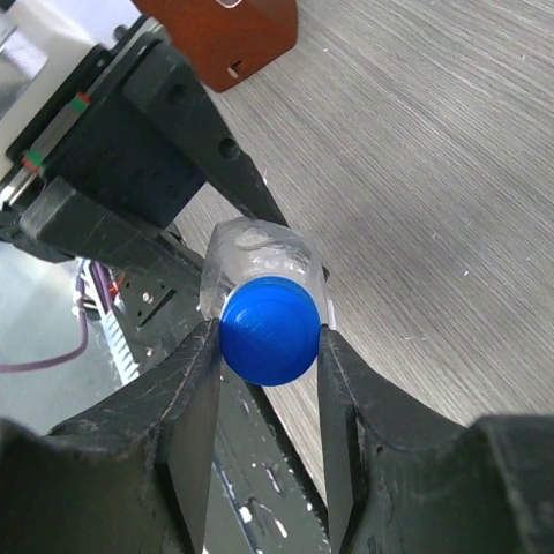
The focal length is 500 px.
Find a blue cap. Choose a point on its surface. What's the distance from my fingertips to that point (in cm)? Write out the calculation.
Where the fingertips would meet: at (268, 335), depth: about 14.9 cm
Blue cap: at (270, 316), depth: about 14.0 cm
Forward = object depth - fingertip depth = 14.0 - 14.9 = -0.9 cm
Right of the fingertips: about 0.1 cm
Down from the fingertips: about -0.6 cm
Total distance = sqrt(forward^2 + right^2 + down^2) = sqrt((-0.9)^2 + 0.1^2 + (-0.6)^2) = 1.1 cm
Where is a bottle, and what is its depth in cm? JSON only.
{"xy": [263, 283], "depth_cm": 14.4}
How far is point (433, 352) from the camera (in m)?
0.316
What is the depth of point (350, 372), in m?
0.103
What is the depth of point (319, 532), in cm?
33.8
